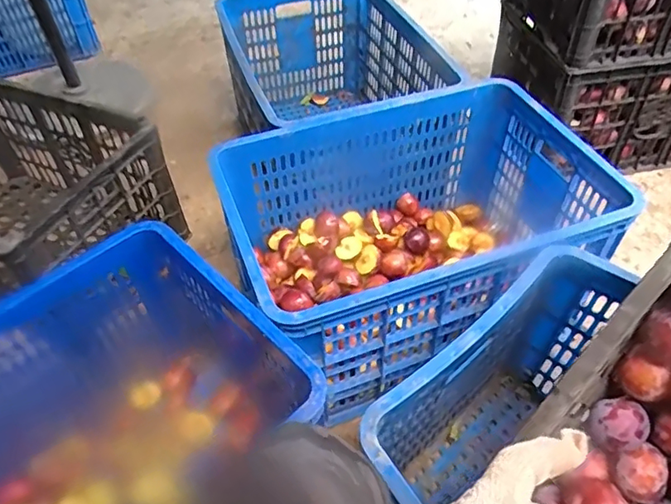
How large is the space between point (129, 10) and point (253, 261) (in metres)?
1.684

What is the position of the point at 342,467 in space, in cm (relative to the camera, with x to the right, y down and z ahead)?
(0.4, 13.2, 33.6)

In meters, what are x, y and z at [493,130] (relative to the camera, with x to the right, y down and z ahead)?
(0.311, -0.239, 1.077)

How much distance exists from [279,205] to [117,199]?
271mm

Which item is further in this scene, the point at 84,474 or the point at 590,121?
the point at 590,121

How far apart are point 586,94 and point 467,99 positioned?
300 mm

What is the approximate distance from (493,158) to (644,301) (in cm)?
76.0

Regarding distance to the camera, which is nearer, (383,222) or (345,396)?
(345,396)

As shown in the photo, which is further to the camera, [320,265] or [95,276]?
[320,265]

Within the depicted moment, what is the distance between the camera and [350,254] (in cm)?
96.7

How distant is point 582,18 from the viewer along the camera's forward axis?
1.005 meters

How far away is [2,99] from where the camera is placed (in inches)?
40.21

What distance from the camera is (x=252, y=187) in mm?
923

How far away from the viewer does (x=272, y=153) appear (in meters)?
0.893

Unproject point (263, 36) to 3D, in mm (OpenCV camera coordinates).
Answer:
(-179, -531, 1350)

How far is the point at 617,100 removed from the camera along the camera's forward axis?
114.0 centimetres

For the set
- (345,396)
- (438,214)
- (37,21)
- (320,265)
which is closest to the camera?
(345,396)

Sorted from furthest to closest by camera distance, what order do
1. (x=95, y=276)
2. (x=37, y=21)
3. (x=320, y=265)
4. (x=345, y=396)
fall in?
(x=37, y=21) > (x=320, y=265) > (x=345, y=396) > (x=95, y=276)

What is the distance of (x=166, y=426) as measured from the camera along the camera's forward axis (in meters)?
0.804

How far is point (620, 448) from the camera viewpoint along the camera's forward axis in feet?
1.664

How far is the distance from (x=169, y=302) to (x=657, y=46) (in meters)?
1.025

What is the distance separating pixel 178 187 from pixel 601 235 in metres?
0.878

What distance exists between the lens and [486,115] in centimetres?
105.0
